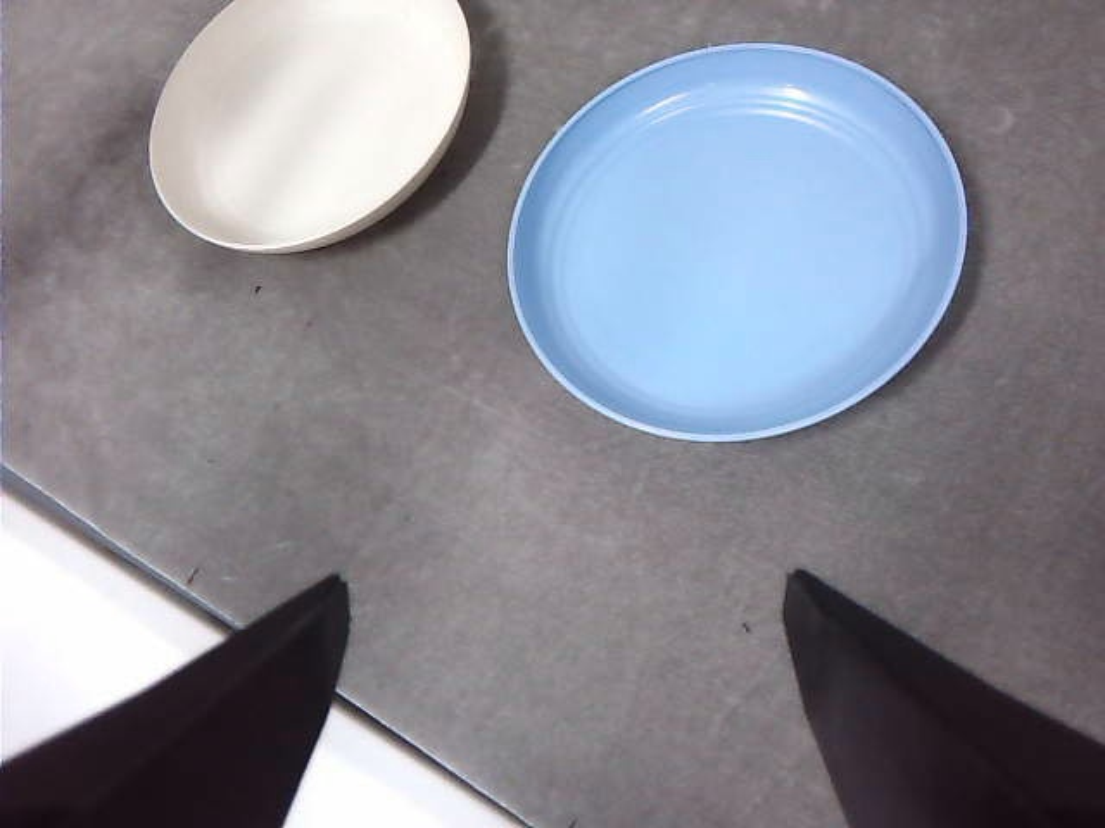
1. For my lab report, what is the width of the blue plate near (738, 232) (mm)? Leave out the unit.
199
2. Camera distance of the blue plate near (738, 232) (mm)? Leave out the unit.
369
